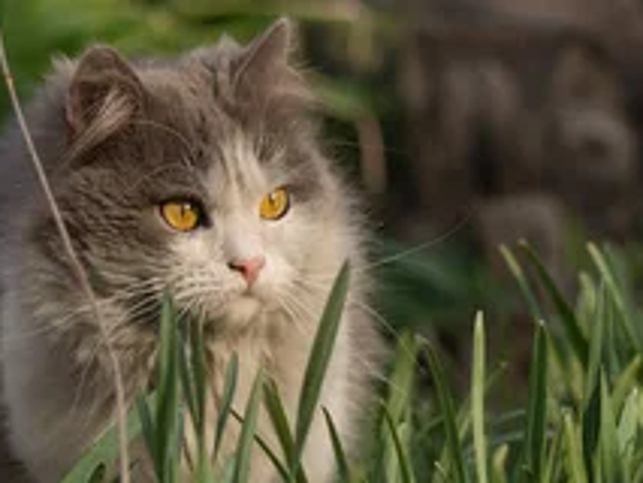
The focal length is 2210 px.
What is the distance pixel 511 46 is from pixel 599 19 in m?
0.33

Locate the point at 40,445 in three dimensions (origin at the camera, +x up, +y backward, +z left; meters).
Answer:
(-0.27, -2.88, 0.37)

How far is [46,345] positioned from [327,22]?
134 inches

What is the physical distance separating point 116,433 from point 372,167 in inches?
117

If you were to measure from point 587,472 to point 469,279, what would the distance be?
251 cm

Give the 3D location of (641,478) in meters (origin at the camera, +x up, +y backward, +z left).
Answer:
(-0.28, -2.63, -0.38)

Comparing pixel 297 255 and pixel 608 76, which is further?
pixel 608 76

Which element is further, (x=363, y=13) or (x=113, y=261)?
(x=363, y=13)

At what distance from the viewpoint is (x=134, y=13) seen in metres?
5.74

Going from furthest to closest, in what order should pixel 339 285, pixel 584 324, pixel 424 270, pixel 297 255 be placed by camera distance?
pixel 424 270, pixel 584 324, pixel 297 255, pixel 339 285

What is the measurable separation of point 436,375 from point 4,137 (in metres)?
0.89

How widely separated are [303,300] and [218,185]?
0.65ft

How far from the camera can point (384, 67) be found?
596 cm

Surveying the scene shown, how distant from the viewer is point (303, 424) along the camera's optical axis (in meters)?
2.49

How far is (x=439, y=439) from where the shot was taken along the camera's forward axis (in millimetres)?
3329

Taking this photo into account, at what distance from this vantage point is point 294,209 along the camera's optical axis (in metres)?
2.96

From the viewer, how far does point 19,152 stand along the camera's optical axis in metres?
3.11

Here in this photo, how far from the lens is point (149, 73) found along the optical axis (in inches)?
119

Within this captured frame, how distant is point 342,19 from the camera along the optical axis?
6.07 metres

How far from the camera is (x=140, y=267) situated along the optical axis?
9.34 ft

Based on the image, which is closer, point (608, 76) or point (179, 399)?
point (179, 399)

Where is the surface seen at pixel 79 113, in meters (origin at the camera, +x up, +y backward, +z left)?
(0.17, -2.89, 0.32)

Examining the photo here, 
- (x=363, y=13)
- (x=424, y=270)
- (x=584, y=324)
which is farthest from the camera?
(x=363, y=13)
